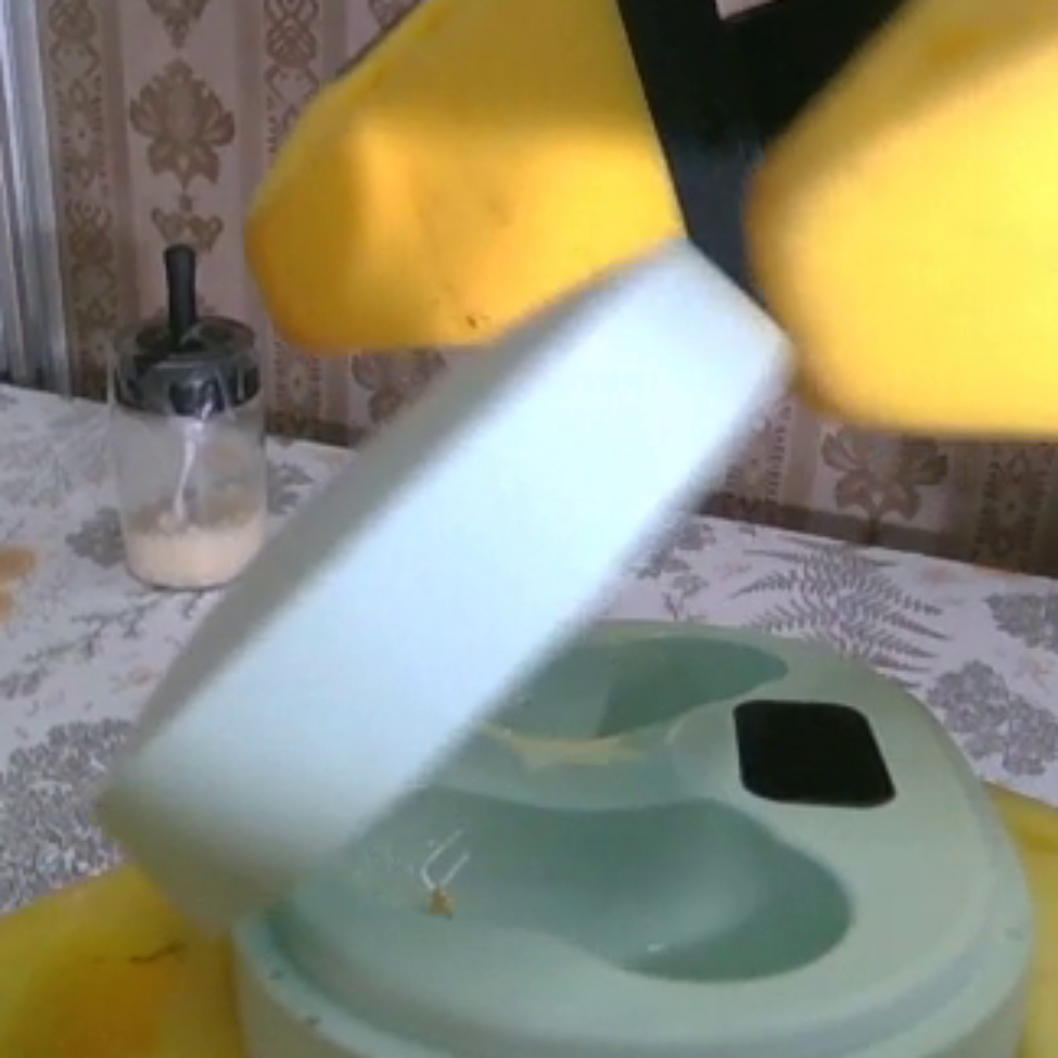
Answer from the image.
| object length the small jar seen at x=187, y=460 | 15.2 cm. |
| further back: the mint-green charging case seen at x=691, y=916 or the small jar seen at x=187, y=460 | The small jar. |
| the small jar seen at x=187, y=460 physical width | 6.1 cm. |
